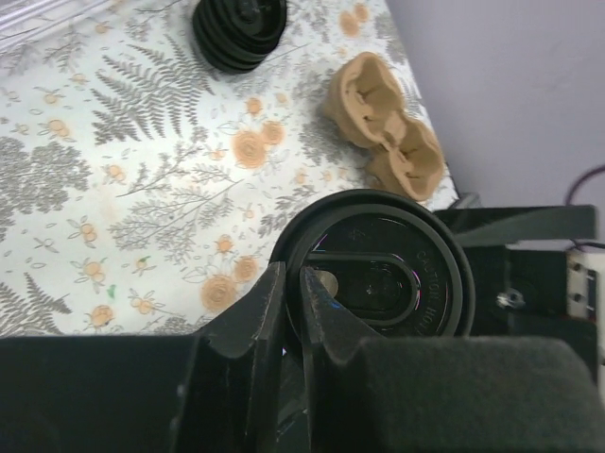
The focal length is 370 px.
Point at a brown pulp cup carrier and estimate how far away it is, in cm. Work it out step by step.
Pixel: (364, 103)
Endpoints: (340, 68), (430, 194)
Apparent size = √((430 − 340)² + (194 − 68)²) = 155 px
True size ≈ 21.7 cm
Depth = focal length × true size ÷ apparent size = 370 × 21.7 ÷ 155 = 51.8 cm
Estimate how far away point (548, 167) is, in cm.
60.9
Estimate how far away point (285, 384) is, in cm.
44.4
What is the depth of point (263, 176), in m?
0.450
